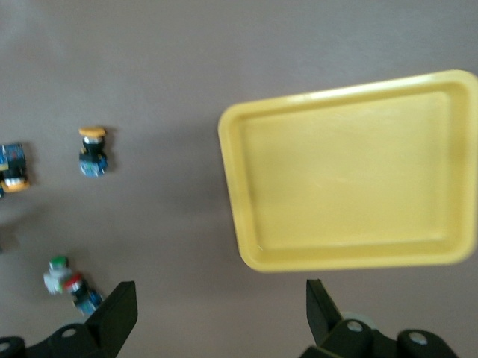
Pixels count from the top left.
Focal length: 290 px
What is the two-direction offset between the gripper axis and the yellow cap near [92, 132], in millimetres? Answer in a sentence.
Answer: The offset is 221 mm left and 101 mm up.
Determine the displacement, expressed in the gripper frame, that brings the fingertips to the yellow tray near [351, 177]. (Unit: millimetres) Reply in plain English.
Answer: 176 mm right, 34 mm up and 264 mm forward, relative to the hand.
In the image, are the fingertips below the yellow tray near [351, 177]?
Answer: Yes.
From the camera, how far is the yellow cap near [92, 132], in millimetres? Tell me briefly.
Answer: Depth: 454 mm.
